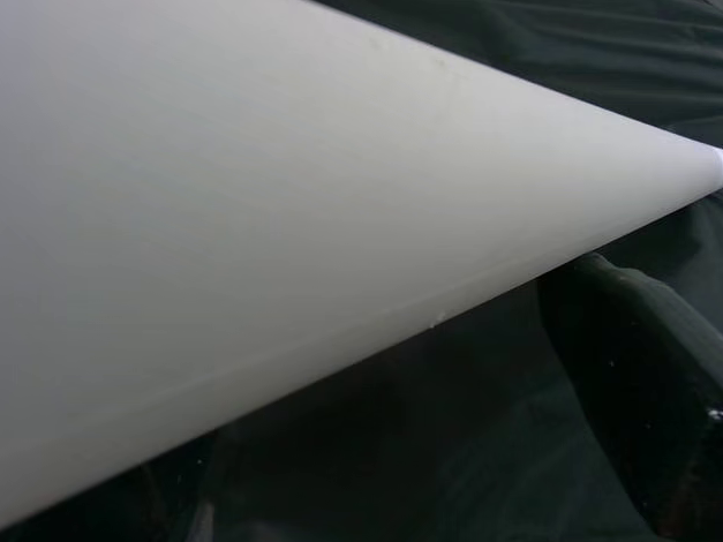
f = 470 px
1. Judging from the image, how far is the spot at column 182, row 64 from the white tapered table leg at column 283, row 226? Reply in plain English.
Best guess: 2.3 centimeters.
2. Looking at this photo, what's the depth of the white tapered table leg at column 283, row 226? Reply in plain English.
Approximately 5.7 centimeters.
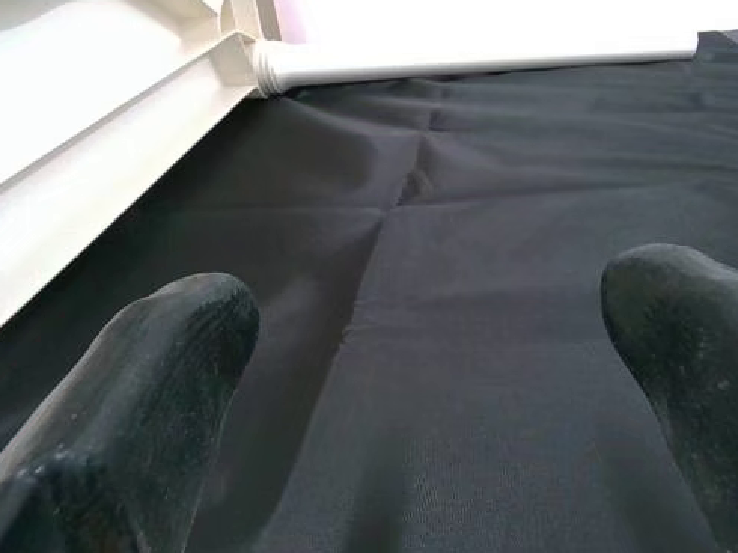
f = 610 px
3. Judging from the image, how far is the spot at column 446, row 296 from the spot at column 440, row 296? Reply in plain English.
Best guess: 0.3 centimeters.
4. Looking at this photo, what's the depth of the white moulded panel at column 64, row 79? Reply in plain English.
Approximately 30.2 centimeters.
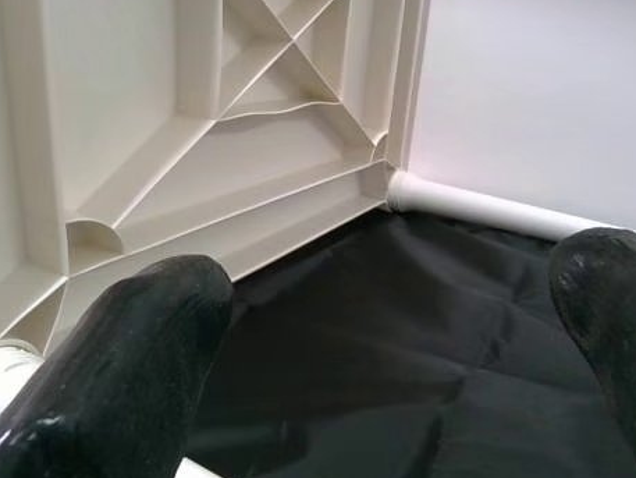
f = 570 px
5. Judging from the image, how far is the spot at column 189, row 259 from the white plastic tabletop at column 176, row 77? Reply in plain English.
Best guess: 18.9 centimeters.
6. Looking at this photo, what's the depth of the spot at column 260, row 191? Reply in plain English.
Approximately 36.3 centimeters.
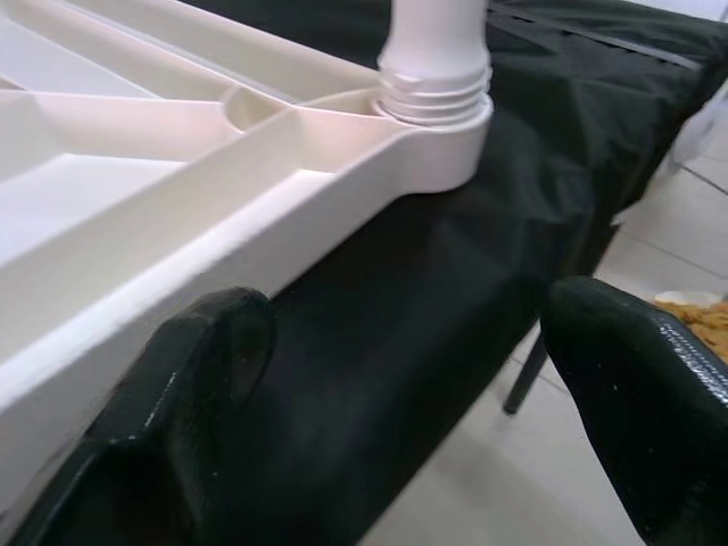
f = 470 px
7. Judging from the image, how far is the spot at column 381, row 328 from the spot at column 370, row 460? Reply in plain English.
Best guess: 4.4 centimeters.
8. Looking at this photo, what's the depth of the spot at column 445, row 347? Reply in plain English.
Approximately 16.1 centimeters.
